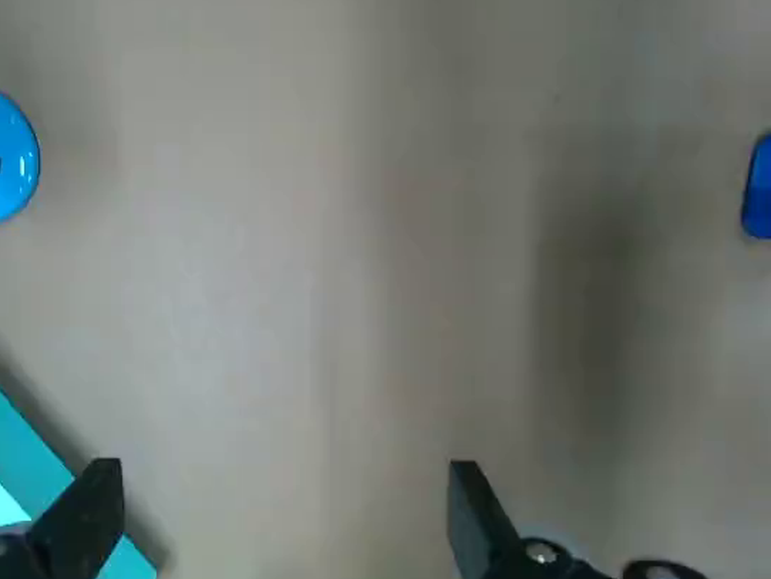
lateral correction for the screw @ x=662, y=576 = right
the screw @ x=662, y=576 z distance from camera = 8.8 centimeters
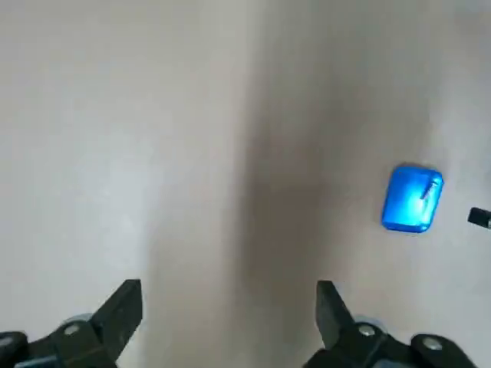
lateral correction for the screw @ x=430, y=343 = right
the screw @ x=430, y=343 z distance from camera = 9.0 centimeters
